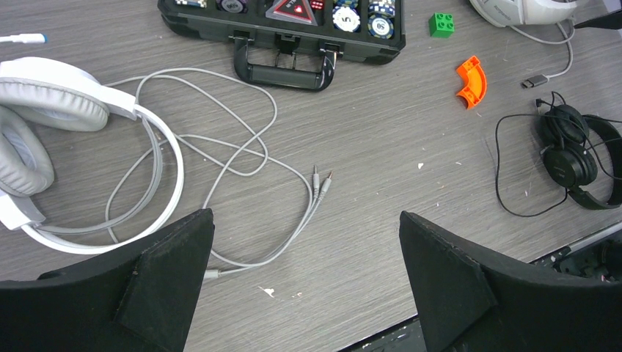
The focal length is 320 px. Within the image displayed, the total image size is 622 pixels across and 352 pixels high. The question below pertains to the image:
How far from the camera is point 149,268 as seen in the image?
8.8 centimetres

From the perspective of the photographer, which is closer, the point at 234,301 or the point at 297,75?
the point at 234,301

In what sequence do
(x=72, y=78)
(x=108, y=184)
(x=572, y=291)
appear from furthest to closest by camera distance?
(x=108, y=184) → (x=72, y=78) → (x=572, y=291)

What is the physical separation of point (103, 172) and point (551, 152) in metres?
0.636

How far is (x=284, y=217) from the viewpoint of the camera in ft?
1.383

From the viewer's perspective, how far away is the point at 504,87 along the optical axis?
20.96 inches

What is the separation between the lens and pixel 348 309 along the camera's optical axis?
414 millimetres

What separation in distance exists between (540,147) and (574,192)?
8.6 cm

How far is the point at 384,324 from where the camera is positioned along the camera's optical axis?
16.47 inches

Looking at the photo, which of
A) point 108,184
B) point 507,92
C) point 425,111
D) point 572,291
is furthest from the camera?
point 507,92

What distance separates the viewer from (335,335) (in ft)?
1.326

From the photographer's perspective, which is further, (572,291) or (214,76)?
(214,76)

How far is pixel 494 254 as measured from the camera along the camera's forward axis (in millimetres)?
95

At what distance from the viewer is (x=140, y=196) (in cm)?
39.3

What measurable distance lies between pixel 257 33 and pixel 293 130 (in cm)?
13.7

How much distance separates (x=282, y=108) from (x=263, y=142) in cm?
5.7

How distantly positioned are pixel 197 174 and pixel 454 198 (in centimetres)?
37.0

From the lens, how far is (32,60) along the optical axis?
0.315 m

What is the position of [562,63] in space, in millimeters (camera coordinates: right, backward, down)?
(456, -568, -208)

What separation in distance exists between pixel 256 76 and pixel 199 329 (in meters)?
0.330

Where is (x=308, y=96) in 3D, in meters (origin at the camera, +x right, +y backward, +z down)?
(-0.003, -0.462, -0.119)

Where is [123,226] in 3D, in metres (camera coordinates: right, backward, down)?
(-0.227, -0.382, 0.059)

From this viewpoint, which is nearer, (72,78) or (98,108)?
(72,78)
